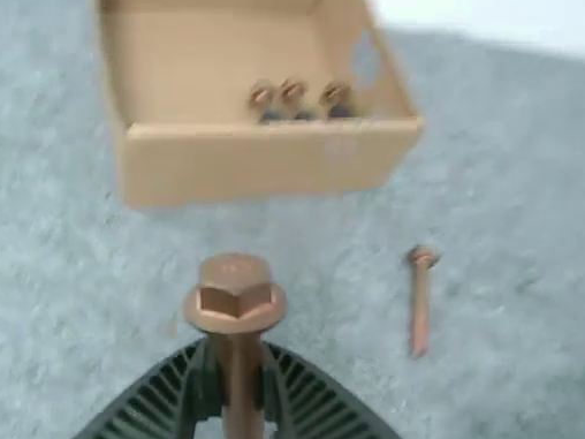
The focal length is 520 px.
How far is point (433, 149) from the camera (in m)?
0.427
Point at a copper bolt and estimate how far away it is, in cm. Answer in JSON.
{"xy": [236, 370], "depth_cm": 11.2}
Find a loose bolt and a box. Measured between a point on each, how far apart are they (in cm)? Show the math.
Loose bolt: pixel (419, 301), depth ≈ 35.1 cm
Box: pixel (259, 161), depth ≈ 32.8 cm
Offset in the image plane ≈ 14.0 cm
Depth offset = 35.1 − 32.8 = 2.3 cm
Straight-line distance = √(offset in the image plane² + depth offset²) = √(14.0² + 2.3²) = 14.2 cm
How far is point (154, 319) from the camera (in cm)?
30.0
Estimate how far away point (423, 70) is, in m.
0.470
